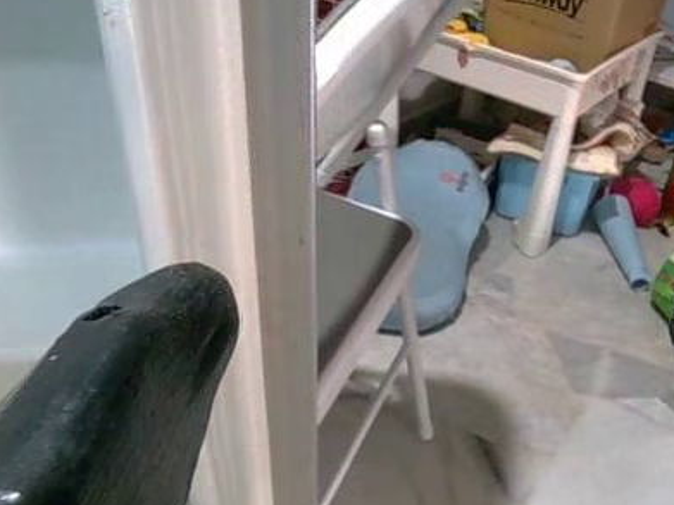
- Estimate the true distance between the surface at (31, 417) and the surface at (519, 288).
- 1336mm
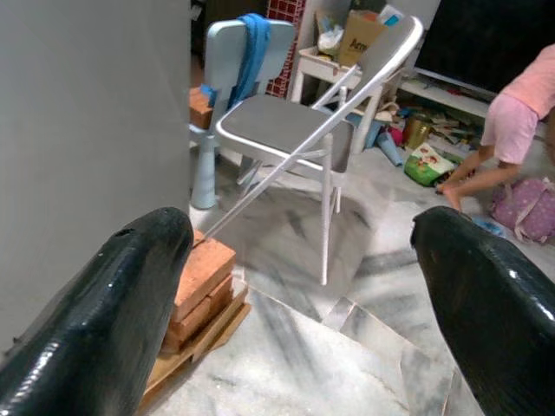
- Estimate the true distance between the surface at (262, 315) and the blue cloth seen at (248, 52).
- 778mm
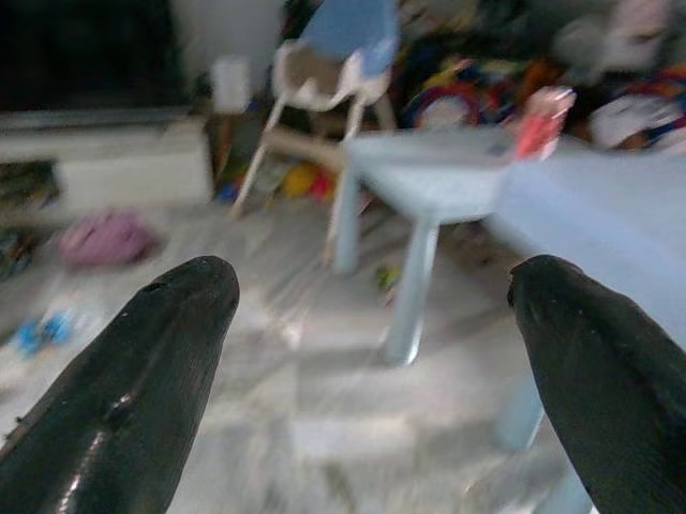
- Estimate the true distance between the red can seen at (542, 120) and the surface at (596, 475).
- 1166mm
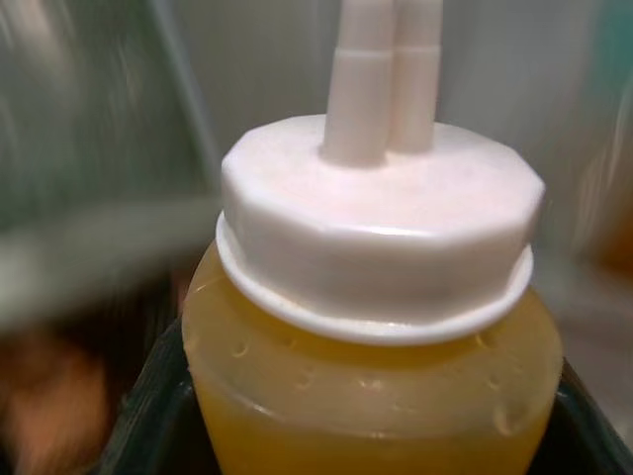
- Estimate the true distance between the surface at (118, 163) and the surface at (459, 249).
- 415mm
